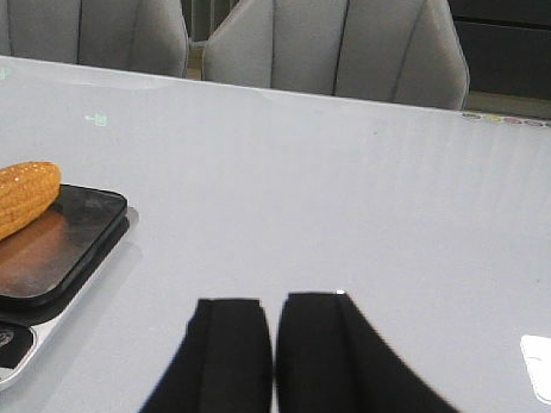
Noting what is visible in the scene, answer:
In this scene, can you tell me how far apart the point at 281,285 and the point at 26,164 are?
8.11 inches

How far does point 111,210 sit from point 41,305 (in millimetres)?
109

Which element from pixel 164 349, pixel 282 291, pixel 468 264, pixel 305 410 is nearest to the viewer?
pixel 305 410

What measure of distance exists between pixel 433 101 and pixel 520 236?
549 mm

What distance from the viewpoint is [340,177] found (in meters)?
0.626

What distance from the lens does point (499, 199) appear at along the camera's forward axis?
2.018 ft

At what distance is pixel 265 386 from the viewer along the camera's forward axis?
9.0cm

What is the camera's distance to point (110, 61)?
1.188 m

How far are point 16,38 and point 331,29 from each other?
2.103 ft

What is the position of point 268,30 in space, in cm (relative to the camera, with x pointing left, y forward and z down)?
(1.4, 113.0, -34.4)

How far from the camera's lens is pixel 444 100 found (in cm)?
103.3

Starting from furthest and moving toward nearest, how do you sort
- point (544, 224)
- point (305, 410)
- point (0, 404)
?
point (544, 224) → point (0, 404) → point (305, 410)

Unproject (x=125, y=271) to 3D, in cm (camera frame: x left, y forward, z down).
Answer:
(11.3, 44.3, 4.9)

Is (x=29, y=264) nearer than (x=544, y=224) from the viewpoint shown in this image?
Yes

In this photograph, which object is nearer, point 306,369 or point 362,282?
point 306,369

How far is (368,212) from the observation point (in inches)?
22.22

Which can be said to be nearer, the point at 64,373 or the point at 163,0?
the point at 64,373

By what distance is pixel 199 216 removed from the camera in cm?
52.9

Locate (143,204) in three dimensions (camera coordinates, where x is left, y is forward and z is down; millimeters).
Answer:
(122, 540, -2)

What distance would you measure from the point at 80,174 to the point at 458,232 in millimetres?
369

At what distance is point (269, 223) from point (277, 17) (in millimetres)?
715

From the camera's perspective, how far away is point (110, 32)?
1.173 meters

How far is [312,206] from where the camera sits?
1.850 ft
